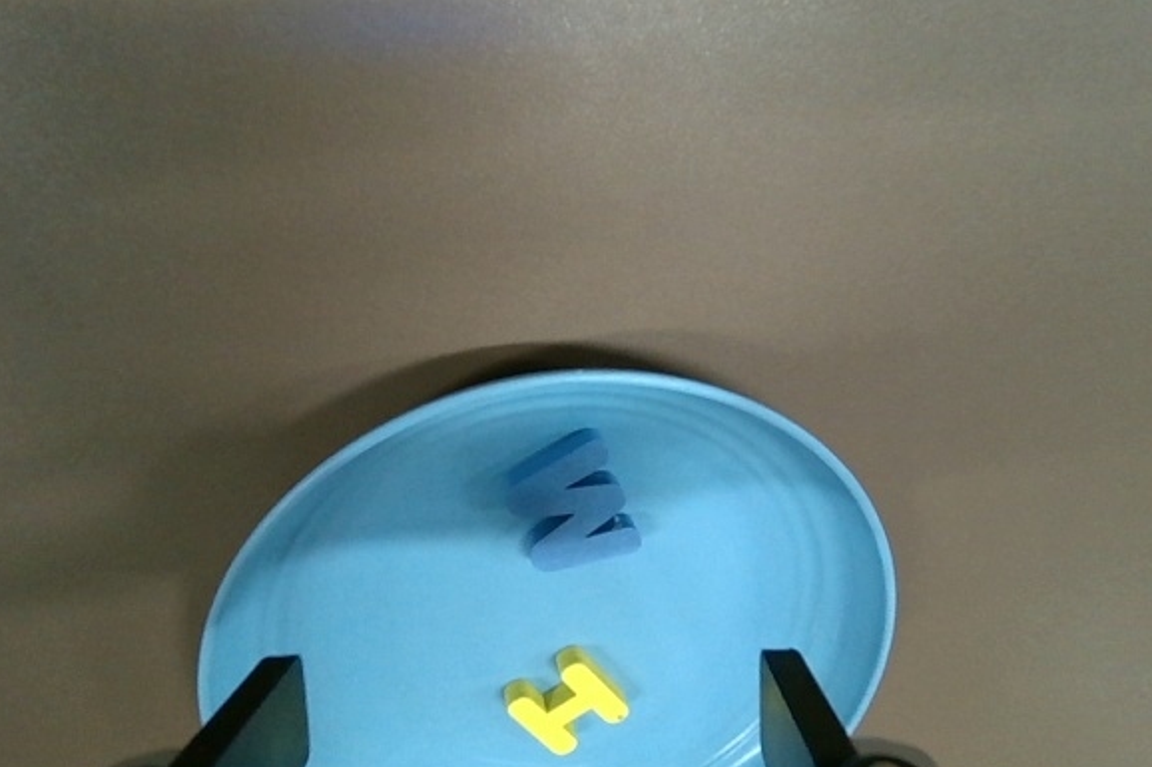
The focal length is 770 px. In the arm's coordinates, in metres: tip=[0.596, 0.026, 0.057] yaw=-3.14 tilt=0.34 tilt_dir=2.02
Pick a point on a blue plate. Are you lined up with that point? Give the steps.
Blue plate: at (822, 499)
Going straight down, the gripper lands at: (513, 515)
Gap right in the picture: about 0.087 m
Gap up in the picture: about 0.001 m
Picture right, in the arm's axes = (cos(yaw), sin(yaw)) = (cos(-3.14), sin(-3.14)) = (-1.000, -0.002)
Picture up, in the arm's axes = (-sin(yaw), cos(yaw)) = (0.002, -1.000)
Move = gap right * picture right + gap up * picture up = 0.087 * (-1.000, -0.002) + 0.001 * (0.002, -1.000) = (-0.087, -0.001) m
Target = tip + move = (0.596, 0.026) + (-0.087, -0.001) = (0.509, 0.025) m
Distance to move = sqrt((-0.087)^2 + (-0.001)^2) = 0.087 m
Lined up (within 0.02 m)? 0.087 >= 0.02, so no
